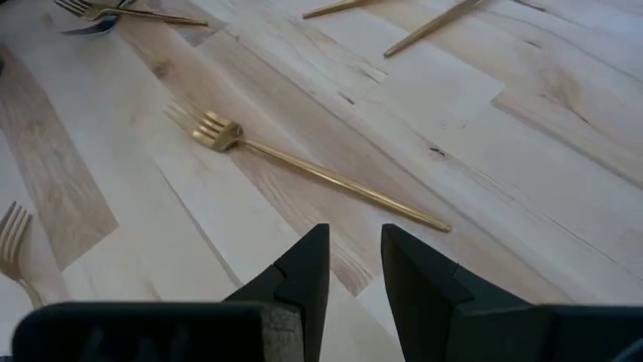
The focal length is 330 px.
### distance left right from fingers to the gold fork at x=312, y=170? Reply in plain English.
Laterally, the gold fork at x=312, y=170 lies away from the gripper tips by 0.020 m to the left.

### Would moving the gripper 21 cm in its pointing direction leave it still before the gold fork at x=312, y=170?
No.

